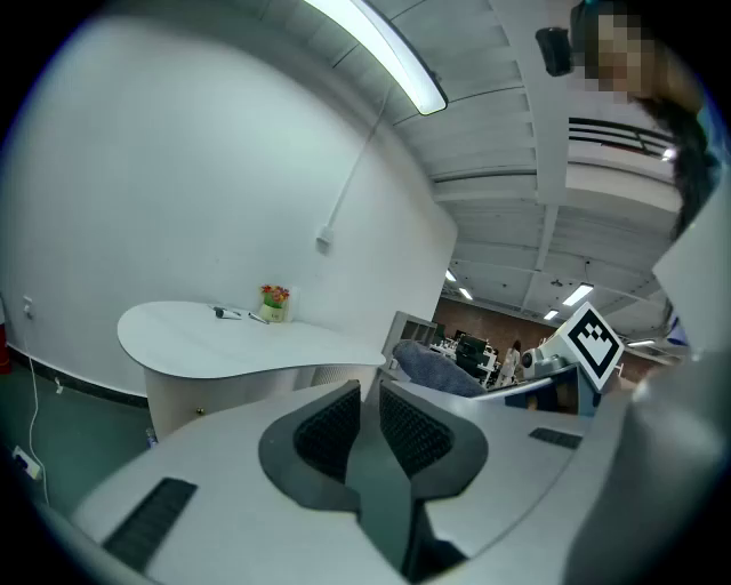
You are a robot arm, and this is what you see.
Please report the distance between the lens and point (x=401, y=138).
approximately 128 centimeters
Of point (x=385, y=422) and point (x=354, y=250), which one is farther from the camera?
point (x=354, y=250)
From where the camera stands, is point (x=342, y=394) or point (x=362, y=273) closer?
point (x=342, y=394)
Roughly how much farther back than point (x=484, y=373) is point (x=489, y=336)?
approximately 169 centimeters
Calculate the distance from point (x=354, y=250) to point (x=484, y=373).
approximately 369 centimeters
